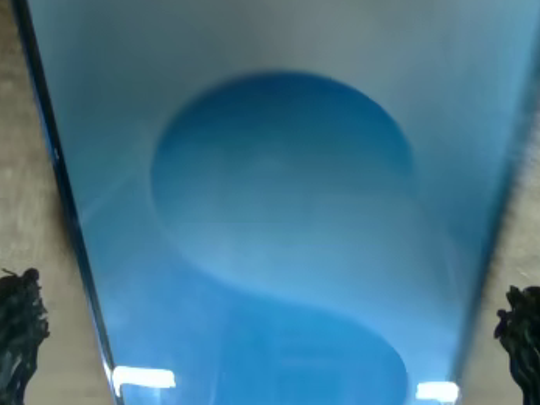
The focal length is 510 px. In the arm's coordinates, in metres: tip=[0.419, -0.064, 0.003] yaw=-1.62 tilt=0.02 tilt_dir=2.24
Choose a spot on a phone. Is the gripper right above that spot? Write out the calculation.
Phone: pixel (290, 10)
Spot straight below the gripper: (278, 300)
Gap right in the picture ≈ 0.001 m
Gap up in the picture ≈ 0.056 m
Picture right, in the arm's axes = (cos(yaw), sin(yaw)) = (cos(-1.62), sin(-1.62)) = (-0.049, -0.999)
Picture up, in the arm's axes = (-sin(yaw), cos(yaw)) = (0.999, -0.049)
Move = gap right * picture right + gap up * picture up = 0.001 * (-0.049, -0.999) + 0.056 * (0.999, -0.049) = (0.056, -0.004) m
New position = tip + move = (0.419, -0.064) + (0.056, -0.004) = (0.475, -0.068) m
Length of the move = sqrt(0.056^2 + (-0.004)^2) = 0.056 m
Lined up (within 0.02 m)? 0.056 >= 0.02, so no
